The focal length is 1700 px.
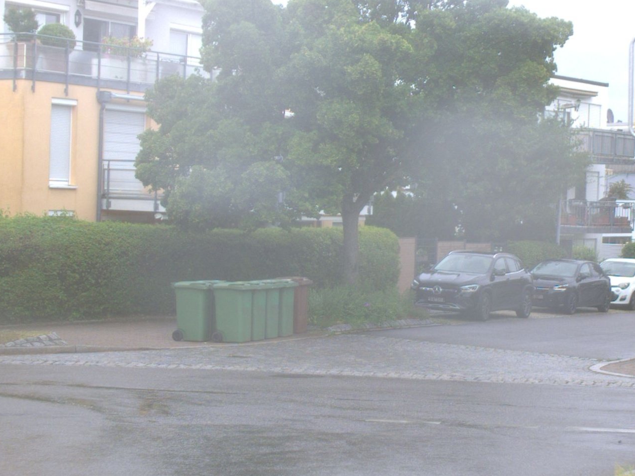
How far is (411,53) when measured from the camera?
3181 centimetres

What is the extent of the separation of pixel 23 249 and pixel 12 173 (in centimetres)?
702

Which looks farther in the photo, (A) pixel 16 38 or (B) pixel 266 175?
(A) pixel 16 38

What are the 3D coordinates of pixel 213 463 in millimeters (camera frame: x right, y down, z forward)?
(-781, 1684, 12782)

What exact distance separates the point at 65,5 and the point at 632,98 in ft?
119

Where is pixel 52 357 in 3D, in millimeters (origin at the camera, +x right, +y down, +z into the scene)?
(-4323, 1935, 27749)

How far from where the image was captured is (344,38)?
31403mm

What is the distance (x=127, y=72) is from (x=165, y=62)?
6241mm

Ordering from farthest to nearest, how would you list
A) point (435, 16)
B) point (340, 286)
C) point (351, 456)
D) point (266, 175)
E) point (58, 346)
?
point (340, 286) → point (435, 16) → point (266, 175) → point (58, 346) → point (351, 456)

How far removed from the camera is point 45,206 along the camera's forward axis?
40905 mm

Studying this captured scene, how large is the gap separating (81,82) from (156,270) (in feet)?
27.2

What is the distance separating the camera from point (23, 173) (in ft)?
134

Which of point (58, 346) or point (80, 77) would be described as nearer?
point (58, 346)

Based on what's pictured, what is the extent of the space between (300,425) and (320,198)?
50.2ft

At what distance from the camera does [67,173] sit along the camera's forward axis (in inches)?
1644

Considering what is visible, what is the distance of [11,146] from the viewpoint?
135 ft

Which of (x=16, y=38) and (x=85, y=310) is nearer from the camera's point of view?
(x=85, y=310)

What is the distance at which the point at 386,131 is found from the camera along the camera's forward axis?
1263 inches

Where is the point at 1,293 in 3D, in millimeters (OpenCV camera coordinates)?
(-6411, 1131, 34471)

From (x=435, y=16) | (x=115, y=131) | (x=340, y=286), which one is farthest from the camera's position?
(x=115, y=131)

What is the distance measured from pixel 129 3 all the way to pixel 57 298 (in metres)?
14.9

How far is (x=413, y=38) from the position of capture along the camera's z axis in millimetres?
34964

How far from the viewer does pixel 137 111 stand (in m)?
43.7
